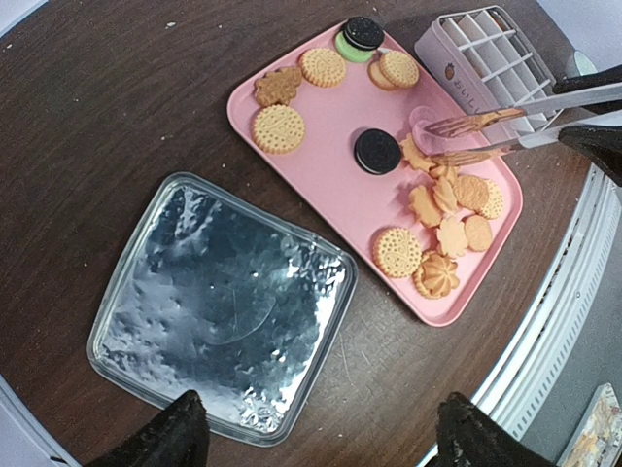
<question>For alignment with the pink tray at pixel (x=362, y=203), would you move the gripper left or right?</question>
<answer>right</answer>
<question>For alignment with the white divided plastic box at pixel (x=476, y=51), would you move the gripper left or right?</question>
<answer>right</answer>
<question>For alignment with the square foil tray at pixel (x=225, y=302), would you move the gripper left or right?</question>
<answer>left</answer>
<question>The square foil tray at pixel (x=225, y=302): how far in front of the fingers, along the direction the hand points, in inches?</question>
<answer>approximately 6.0 inches</answer>
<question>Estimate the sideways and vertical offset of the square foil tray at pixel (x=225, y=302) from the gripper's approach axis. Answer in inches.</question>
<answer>left by 3.1 inches / down by 2.5 inches</answer>
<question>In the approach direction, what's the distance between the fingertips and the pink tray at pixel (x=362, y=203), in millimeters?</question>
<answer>approximately 225 millimeters</answer>
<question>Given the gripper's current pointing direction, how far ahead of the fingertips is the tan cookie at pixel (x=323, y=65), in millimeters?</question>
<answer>approximately 281 millimeters</answer>
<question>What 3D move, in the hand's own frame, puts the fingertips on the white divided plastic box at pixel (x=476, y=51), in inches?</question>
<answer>right by 7.7 inches / up by 6.8 inches / forward by 13.6 inches</answer>
